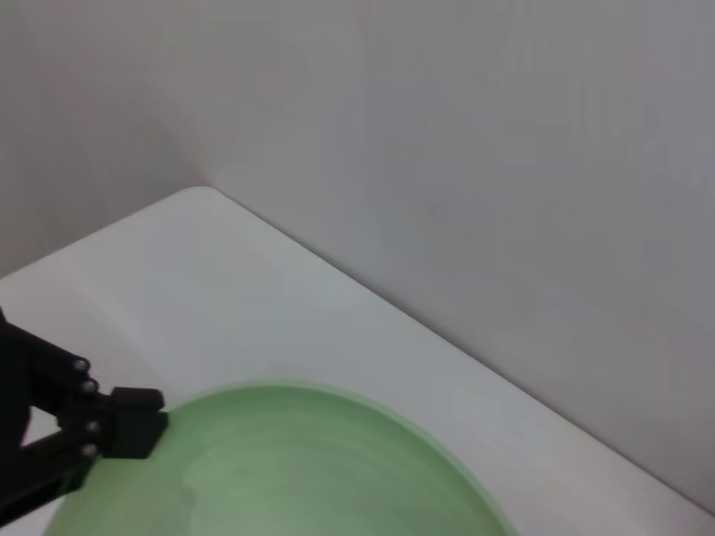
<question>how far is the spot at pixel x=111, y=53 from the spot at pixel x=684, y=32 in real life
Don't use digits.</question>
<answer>twenty-three inches</answer>
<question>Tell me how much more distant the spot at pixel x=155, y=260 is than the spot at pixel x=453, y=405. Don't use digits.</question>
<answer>six inches</answer>
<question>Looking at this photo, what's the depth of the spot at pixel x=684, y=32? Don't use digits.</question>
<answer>eleven inches</answer>
